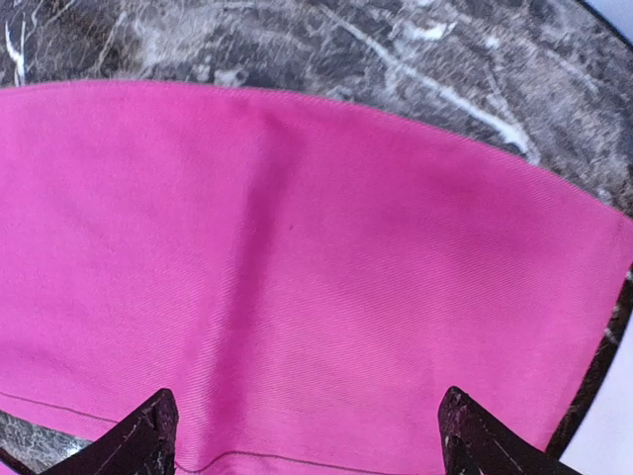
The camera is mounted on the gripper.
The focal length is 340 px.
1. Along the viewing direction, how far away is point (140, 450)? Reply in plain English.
Approximately 6.8 centimetres.
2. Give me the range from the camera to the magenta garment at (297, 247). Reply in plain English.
Depth: 15.5 centimetres.
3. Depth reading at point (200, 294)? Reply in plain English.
Somewhere near 15.7 centimetres.
